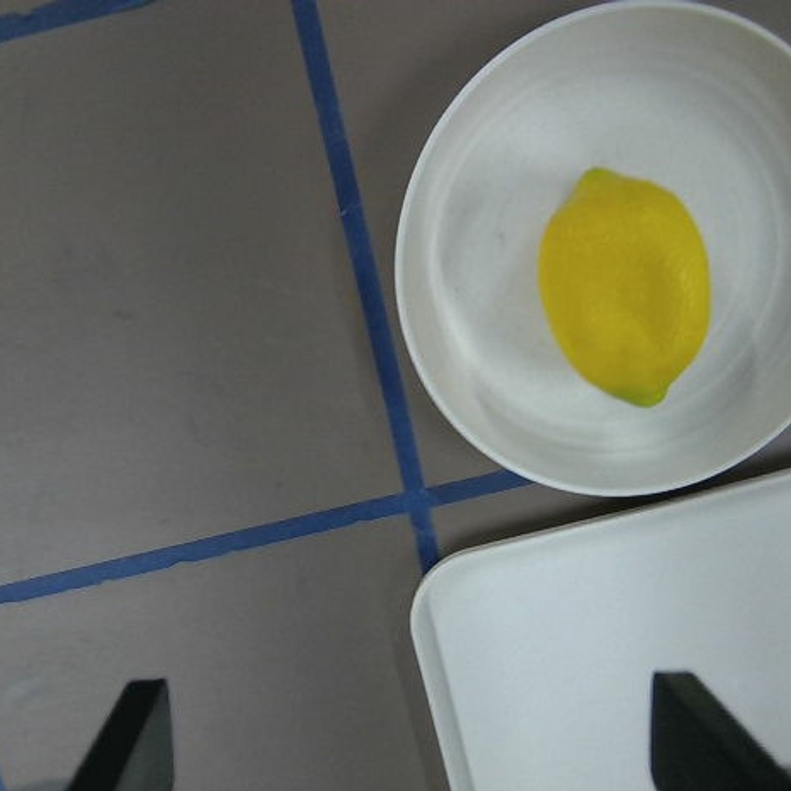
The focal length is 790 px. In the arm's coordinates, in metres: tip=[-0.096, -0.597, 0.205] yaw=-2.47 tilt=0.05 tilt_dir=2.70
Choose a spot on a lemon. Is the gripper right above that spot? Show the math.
Lemon: at (625, 267)
Where the gripper would land: (364, 464)
Error right in the image ≈ 0.094 m
Error up in the image ≈ 0.086 m
Image right, in the arm's axes = (cos(yaw), sin(yaw)) = (cos(-2.47), sin(-2.47)) = (-0.783, -0.622)
Image up, in the arm's axes = (-sin(yaw), cos(yaw)) = (0.622, -0.783)
Move = error right × image right + error up × image up = 0.094 × (-0.783, -0.622) + 0.086 × (0.622, -0.783) = (-0.020, -0.126) m
New position = tip + move = (-0.096, -0.597) + (-0.020, -0.126) = (-0.116, -0.723) m
Length of the move = √((-0.020)² + (-0.126)²) = 0.128 m
Lined up (within 0.02 m)? 0.128 ≥ 0.02, so no
